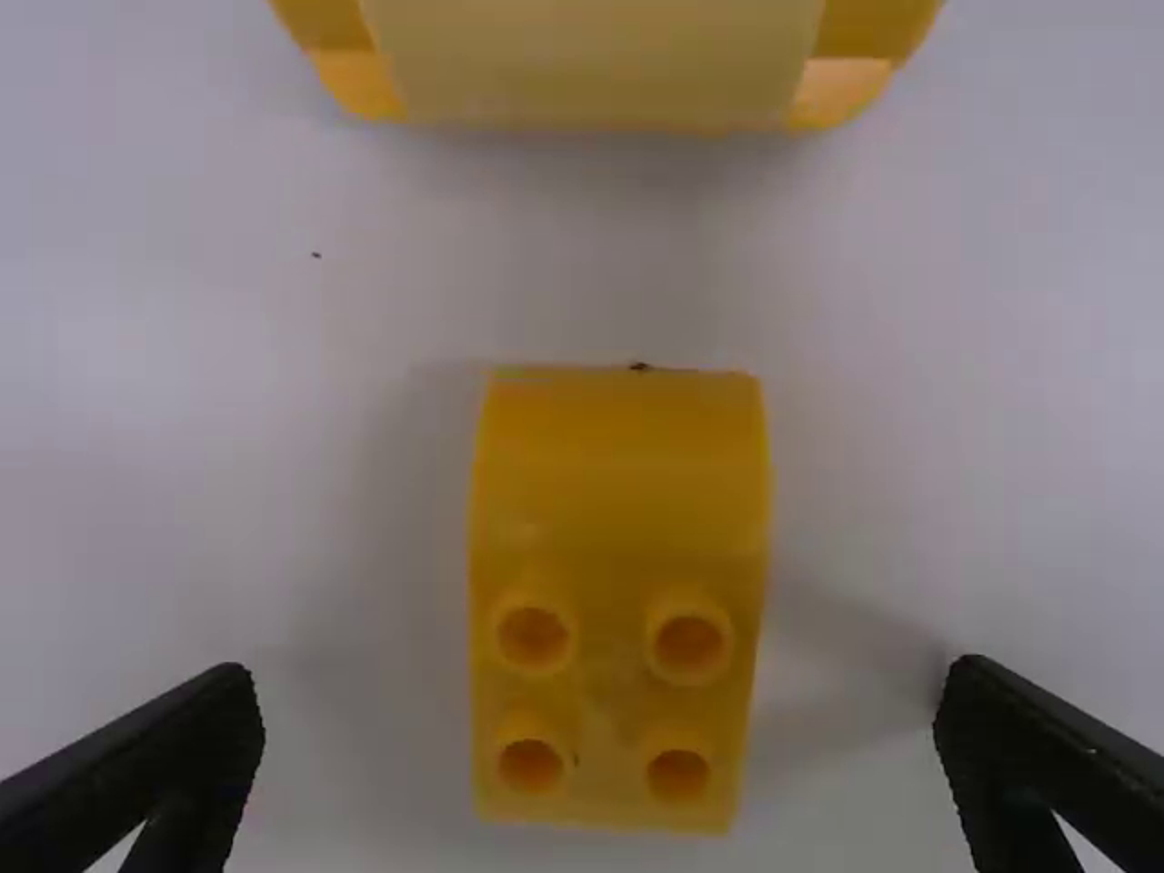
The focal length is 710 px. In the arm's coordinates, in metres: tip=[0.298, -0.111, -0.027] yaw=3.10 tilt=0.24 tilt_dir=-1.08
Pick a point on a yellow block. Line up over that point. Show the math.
Yellow block: pixel (621, 602)
Where the gripper would land: (601, 700)
Offset right in the image: about 0.004 m
Offset up in the image: about 0.021 m
Image right, in the arm's axes = (cos(yaw), sin(yaw)) = (cos(3.10), sin(3.10)) = (-0.999, 0.042)
Image up, in the arm's axes = (-sin(yaw), cos(yaw)) = (-0.042, -0.999)
Move = offset right * image right + offset up * image up = 0.004 * (-0.999, 0.042) + 0.021 * (-0.042, -0.999) = (-0.005, -0.021) m
New position = tip + move = (0.298, -0.111) + (-0.005, -0.021) = (0.293, -0.132) m
Length of the move = sqrt((-0.005)^2 + (-0.021)^2) = 0.022 m
Lined up to begin with (within 0.02 m)? 0.022 >= 0.02, so no
